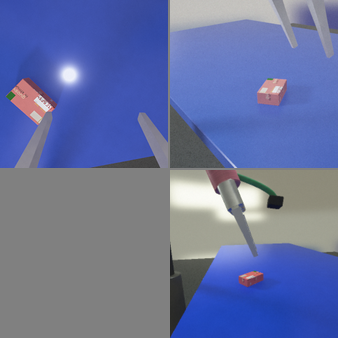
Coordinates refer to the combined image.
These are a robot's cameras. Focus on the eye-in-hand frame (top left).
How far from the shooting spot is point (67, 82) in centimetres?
25.6

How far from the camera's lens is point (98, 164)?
0.286 metres

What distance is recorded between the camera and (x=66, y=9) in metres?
0.236

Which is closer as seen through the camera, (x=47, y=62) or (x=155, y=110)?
(x=47, y=62)

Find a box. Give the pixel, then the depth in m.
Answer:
(31, 100), 0.229 m

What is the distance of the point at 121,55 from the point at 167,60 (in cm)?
10.5

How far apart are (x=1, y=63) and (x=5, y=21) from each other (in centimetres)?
8.5

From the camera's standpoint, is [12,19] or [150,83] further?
[150,83]

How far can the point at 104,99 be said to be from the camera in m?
0.264

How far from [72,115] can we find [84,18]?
0.679 feet

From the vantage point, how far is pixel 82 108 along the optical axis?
0.869 ft

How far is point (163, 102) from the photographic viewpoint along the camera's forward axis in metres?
0.271

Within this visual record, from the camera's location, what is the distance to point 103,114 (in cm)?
26.9

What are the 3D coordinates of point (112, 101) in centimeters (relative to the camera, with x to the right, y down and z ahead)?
(6.4, 3.9, 26.6)

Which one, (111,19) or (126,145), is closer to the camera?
(111,19)

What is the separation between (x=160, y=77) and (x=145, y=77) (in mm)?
36

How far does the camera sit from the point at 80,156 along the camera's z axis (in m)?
0.281

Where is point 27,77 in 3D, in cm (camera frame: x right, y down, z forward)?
(-12.1, -1.5, 25.1)
